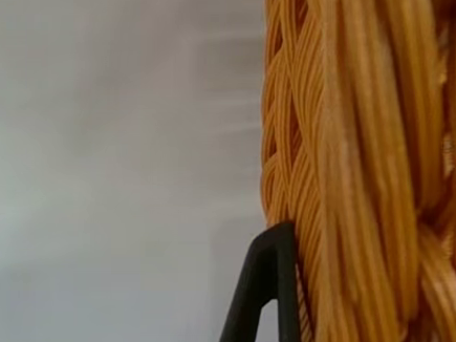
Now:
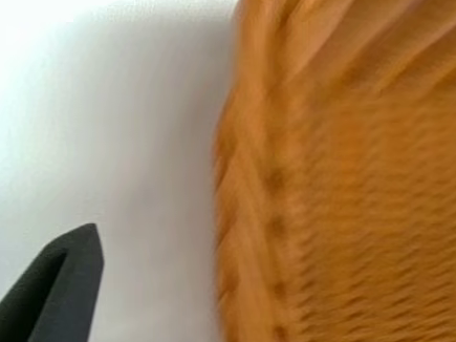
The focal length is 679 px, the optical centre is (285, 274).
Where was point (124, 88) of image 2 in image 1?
out of view
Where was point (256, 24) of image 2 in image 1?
out of view
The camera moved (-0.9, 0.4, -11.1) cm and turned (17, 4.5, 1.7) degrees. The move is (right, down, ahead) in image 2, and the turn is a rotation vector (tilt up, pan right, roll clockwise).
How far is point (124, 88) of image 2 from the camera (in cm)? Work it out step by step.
Same point in image 1: out of view, so can't triangulate
Estimated depth ≈ 23.5 cm
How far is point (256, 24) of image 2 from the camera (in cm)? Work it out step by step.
Same point in image 1: out of view, so can't triangulate
Estimated depth ≈ 16.5 cm
